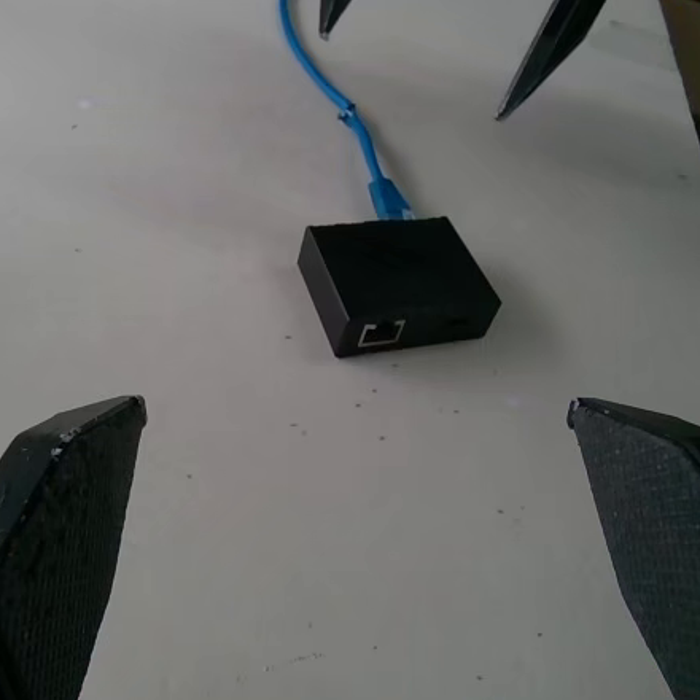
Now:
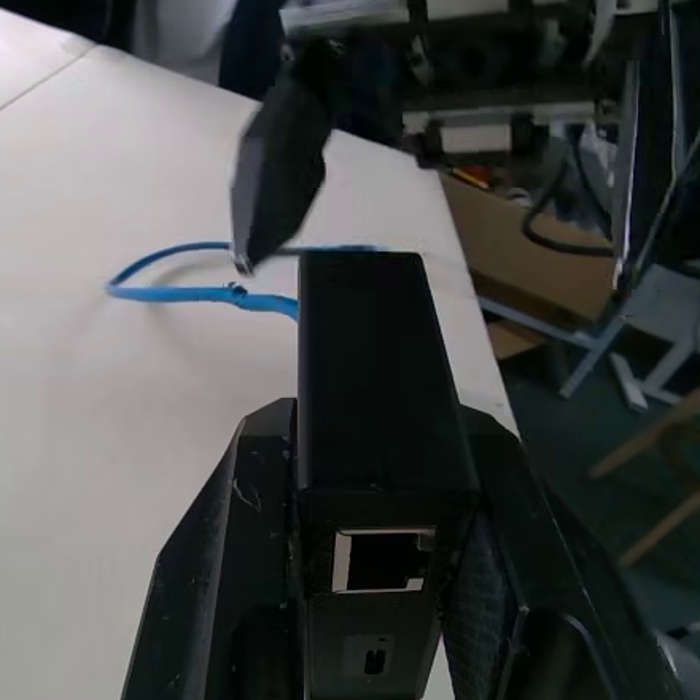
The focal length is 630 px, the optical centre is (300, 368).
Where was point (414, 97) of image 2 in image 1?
out of view
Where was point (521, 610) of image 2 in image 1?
on the gripper
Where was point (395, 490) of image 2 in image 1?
on the gripper
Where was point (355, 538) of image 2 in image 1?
on the gripper
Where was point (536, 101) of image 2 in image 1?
out of view
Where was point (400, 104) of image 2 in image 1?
out of view
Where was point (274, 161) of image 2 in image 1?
moved
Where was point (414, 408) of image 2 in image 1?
on the gripper
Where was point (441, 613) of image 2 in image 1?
on the gripper
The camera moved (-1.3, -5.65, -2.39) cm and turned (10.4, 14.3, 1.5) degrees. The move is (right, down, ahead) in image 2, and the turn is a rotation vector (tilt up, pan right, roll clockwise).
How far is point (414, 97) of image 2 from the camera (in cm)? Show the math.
In image 1: out of view, so can't triangulate
Depth ≈ 15.3 cm
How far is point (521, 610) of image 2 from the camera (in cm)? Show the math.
In image 1: it moves with the camera, so can't triangulate
Depth ≈ 5.7 cm
